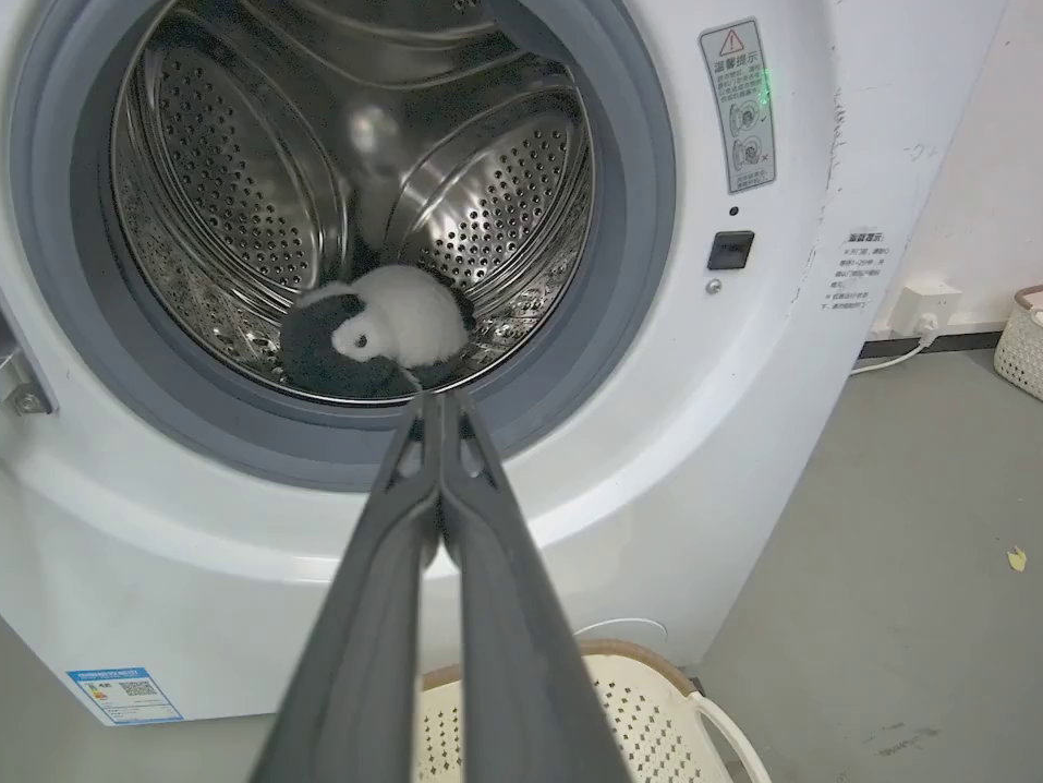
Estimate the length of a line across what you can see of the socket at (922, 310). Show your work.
True span ≈ 10.9 cm
Edges: (909, 337), (937, 281)
Span in the image = √((937 − 909)² + (337 − 281)²) = 63 px
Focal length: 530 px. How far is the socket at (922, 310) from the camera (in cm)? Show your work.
Depth = focal length × true span / span in the image = 530 × 10.9 / 63 = 91.7 cm
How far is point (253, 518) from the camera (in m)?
0.385
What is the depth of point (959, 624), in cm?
59.8
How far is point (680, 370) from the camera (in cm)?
34.3
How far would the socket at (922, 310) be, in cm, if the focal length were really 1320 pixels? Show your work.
Depth = focal length × true span / span in the image = 1320 × 10.9 / 63 = 228.4 cm
